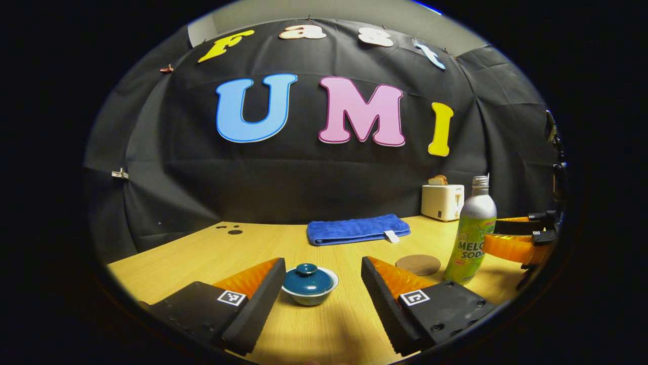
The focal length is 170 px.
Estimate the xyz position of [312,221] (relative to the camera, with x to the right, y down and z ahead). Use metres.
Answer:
(-0.062, 0.159, 0.643)

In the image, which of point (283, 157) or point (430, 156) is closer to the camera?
point (283, 157)

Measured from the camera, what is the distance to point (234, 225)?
59.0 cm

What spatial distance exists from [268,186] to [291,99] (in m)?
0.396

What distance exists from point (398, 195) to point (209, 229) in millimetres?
801

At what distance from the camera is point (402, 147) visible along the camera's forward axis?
624mm

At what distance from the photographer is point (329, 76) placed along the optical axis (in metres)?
0.546

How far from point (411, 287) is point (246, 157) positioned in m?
0.633

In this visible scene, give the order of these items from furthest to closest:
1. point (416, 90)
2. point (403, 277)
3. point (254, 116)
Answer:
point (416, 90) > point (254, 116) > point (403, 277)

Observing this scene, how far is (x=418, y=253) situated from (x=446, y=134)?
2.257ft

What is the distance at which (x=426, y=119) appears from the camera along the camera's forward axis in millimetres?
612

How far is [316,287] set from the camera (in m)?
0.167

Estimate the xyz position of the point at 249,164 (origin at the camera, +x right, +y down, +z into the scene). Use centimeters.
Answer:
(-29.4, -9.3, 56.7)

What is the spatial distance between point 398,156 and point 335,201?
336 millimetres

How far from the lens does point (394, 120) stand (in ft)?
1.954

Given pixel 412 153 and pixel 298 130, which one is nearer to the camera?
pixel 298 130

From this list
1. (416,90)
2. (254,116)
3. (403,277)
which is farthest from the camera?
(416,90)

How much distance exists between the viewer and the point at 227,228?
20.96 inches

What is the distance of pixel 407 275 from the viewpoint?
0.098 m

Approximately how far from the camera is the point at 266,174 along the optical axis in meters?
0.585

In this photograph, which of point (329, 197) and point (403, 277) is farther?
point (329, 197)

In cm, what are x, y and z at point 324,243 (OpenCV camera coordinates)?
(-0.7, 17.1, 41.2)

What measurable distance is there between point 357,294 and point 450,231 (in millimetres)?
428
